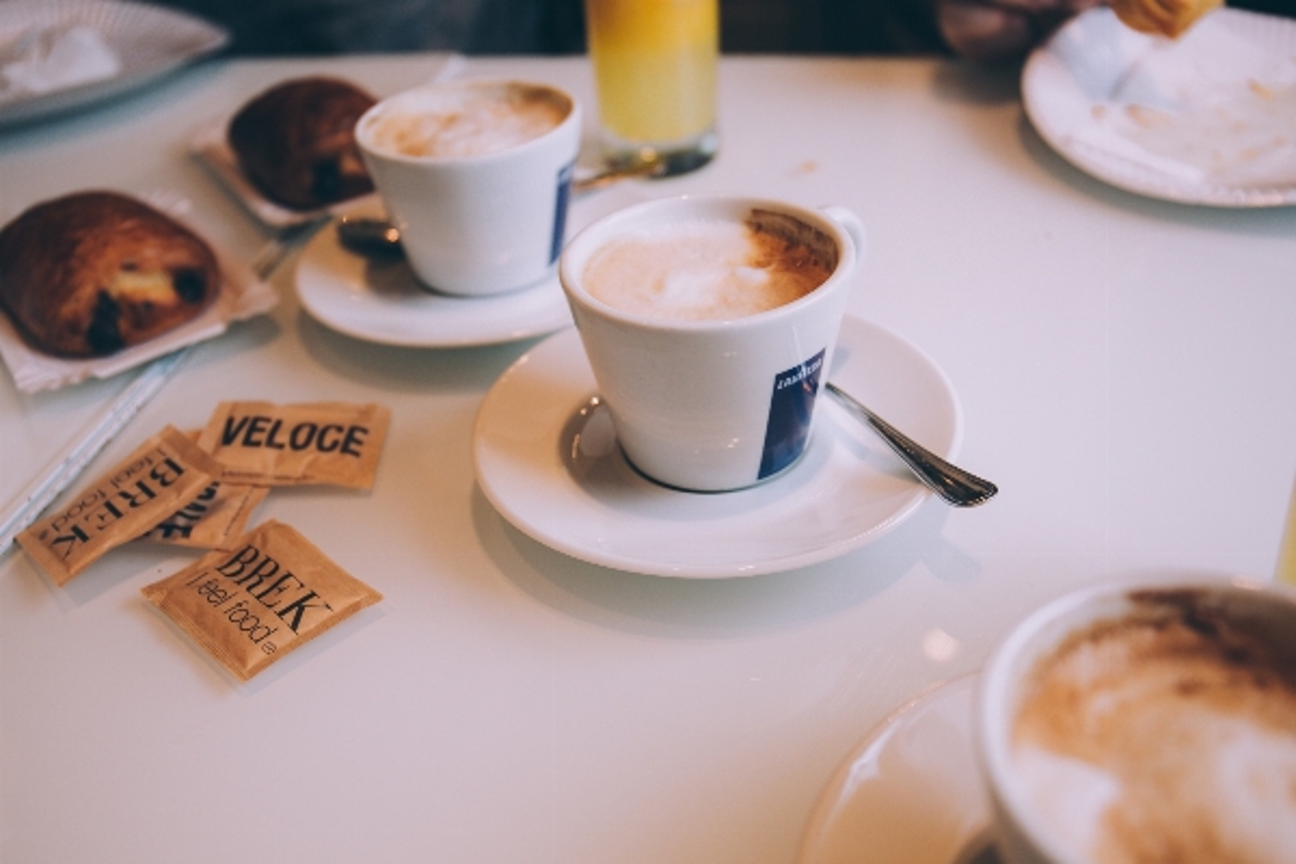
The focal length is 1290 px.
How broad is the white ceramic coffee cup at (713, 363) (m)? Digits only.
0.085
What's the real length of the brown sugar packet at (260, 597), longest dimension (m)? Digits only.
0.066
For this image, determine the depth of the brown sugar packet at (260, 597). Answer in m. Digits only.
0.366
Give me a length estimate for the metal teaspoon at (389, 236). Answer in m. Digits only.
0.130
Check the length of the white saucer at (707, 530). Answer in m. Digits only.
0.137
The metal teaspoon at (389, 236) vs the white saucer at (707, 530), which is nearer the lens?
white saucer
